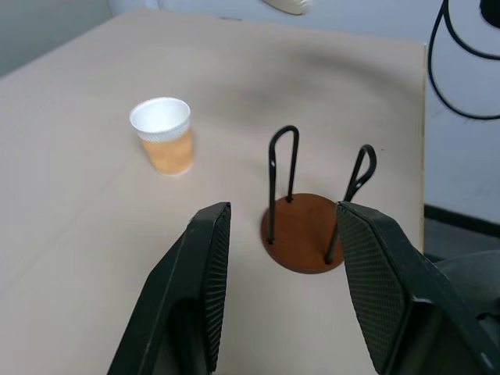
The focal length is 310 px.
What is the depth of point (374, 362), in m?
0.074
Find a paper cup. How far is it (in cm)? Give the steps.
Position in the image: (160, 119)
Edges: (152, 99), (188, 168)
Apparent span = sqrt((188 - 152)^2 + (168 - 99)^2) = 78 px
Real span: about 9.9 cm
Distance = focal length * real span / apparent span = 310 * 9.9 / 78 = 39.3 cm
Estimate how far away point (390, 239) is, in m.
0.071
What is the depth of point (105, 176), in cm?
41.6
